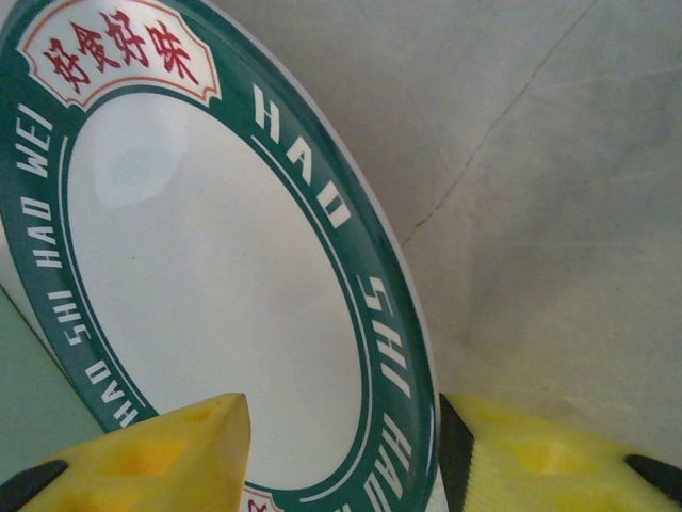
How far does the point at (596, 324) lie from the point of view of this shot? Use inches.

2.8in.

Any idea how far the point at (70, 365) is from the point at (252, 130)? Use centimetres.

15.3cm.

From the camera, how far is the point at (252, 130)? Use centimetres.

9.5cm.

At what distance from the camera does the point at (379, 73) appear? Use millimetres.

78mm.

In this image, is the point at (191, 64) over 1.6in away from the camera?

Yes.

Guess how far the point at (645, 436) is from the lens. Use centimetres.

7.4cm.

